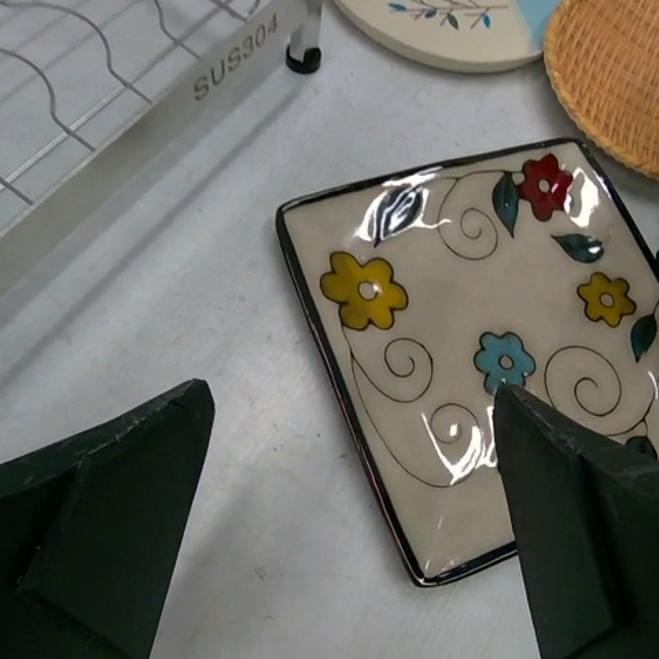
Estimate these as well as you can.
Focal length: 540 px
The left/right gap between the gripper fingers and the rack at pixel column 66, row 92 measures 174 millimeters left.
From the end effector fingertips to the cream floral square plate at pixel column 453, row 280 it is 175 millimeters.
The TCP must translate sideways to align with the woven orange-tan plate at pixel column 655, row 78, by 215 millimeters right.
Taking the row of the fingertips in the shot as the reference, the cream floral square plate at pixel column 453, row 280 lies above it.
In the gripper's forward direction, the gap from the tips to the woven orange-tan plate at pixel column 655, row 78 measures 316 millimeters.
